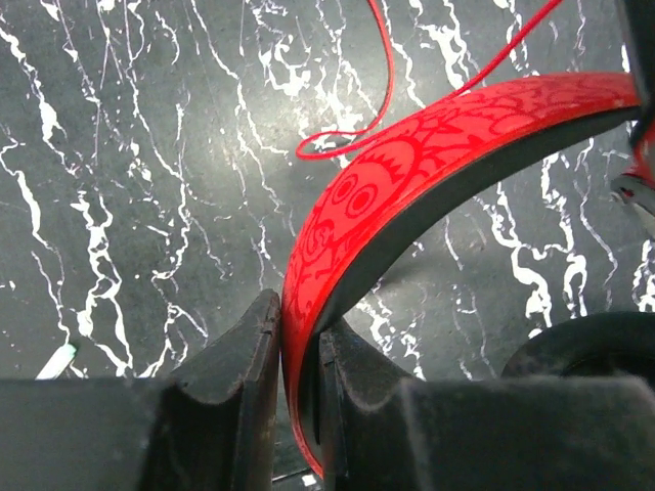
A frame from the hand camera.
1. distance camera the surface at column 648, row 46
Answer in inches.
3.7in
2. Find the distance between the surface at column 640, row 86 and the camera. Answer in inches.
3.8in
3. Which one is deeper in the image, the surface at column 236, row 339 or the surface at column 582, row 257?
The surface at column 582, row 257
4. Tell me the distance between the camera and the surface at column 419, row 258. Answer in inches.
14.9in
5. distance camera the surface at column 129, row 279
Answer in inches.
13.7in
6. At what distance from the camera does the surface at column 275, row 137 appear, in inches?
13.9in
